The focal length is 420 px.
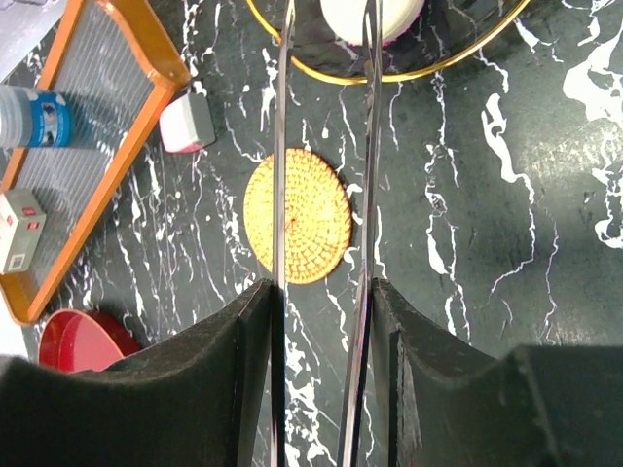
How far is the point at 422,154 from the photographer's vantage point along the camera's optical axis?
0.888 feet

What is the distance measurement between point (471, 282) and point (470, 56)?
0.14 metres

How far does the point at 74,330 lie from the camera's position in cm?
61.2

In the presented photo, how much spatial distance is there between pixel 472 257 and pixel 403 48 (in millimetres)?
141

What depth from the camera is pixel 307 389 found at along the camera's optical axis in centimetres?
36.0

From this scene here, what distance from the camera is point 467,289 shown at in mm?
263

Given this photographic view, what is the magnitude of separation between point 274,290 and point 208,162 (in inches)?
11.15

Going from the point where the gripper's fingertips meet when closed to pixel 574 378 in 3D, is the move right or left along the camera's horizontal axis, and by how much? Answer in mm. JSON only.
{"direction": "right", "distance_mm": 17}

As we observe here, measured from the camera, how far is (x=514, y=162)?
0.24m

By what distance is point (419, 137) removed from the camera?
0.27m

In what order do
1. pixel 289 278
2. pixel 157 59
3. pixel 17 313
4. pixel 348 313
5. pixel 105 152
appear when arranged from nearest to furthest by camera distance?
1. pixel 348 313
2. pixel 289 278
3. pixel 157 59
4. pixel 105 152
5. pixel 17 313

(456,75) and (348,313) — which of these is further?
(348,313)

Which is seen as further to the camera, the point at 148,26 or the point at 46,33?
the point at 46,33

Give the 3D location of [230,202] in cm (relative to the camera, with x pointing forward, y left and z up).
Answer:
(38.8, 7.3, 2.8)

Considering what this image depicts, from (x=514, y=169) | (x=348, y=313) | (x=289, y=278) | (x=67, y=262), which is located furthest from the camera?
(x=67, y=262)

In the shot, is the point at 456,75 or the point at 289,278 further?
the point at 289,278

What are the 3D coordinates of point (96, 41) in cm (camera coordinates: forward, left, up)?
(45.8, 22.4, 20.2)

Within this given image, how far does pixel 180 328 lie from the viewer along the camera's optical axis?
0.46 metres

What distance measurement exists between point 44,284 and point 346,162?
510 mm

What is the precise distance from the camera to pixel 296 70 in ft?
1.06

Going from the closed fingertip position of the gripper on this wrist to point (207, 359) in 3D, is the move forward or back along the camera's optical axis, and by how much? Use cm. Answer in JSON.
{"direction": "back", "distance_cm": 7.1}

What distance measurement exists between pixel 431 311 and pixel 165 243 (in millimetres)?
295

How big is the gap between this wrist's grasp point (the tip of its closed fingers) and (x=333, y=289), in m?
0.18

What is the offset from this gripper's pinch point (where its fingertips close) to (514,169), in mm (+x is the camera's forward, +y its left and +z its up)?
(88, -115, 56)

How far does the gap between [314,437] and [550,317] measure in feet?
0.74

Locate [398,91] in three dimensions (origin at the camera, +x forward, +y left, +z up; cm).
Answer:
(27.5, -5.8, 9.3)

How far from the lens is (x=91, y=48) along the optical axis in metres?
0.46
